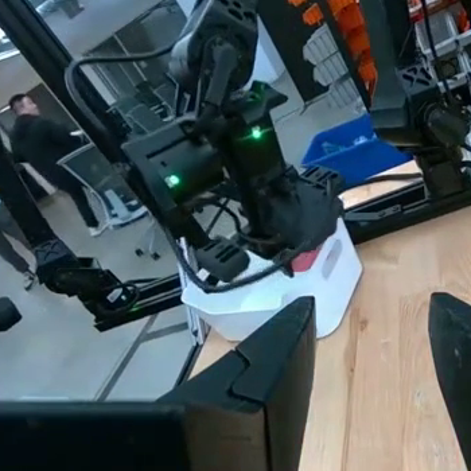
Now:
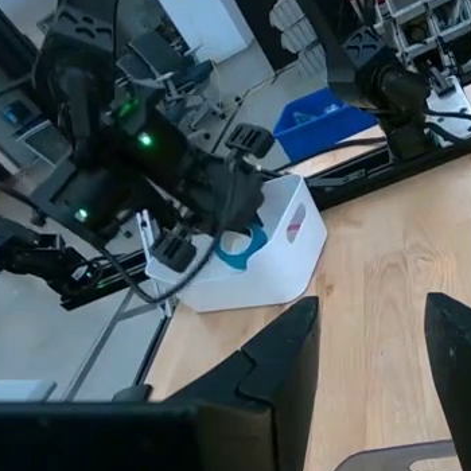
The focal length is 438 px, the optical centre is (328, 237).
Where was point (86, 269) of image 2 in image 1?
[121, 292]
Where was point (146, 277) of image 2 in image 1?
[178, 303]
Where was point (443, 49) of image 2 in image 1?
out of view
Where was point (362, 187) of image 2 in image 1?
[397, 223]
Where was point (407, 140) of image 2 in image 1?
[444, 177]
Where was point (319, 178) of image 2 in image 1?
[353, 212]
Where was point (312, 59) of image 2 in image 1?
[342, 92]
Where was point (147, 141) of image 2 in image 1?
moved
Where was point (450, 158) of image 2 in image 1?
out of view
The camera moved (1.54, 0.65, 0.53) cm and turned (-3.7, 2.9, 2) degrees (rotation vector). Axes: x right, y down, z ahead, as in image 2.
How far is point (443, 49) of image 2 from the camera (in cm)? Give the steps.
Match in image 1: out of view, so can't triangulate
Estimated depth ≈ 194.1 cm
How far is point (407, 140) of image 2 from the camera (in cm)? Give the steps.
Match in image 1: (444, 177)
Lens distortion: small
Corrected for the turn = (444, 177) rotated by (3.7, -2.9, -2) degrees = (419, 145)
Disparity in x = 419 − 407 = 12 px
Pixels from centre = 419 − 328 = 91 px
Depth = (focal length × move right − pixels from centre × move ahead) / disparity = (438 × 1.54 − 91 × 0.53) / 12 = (674.52 − 48.23) / 12 = 626.29 / 12 = 52.2 cm
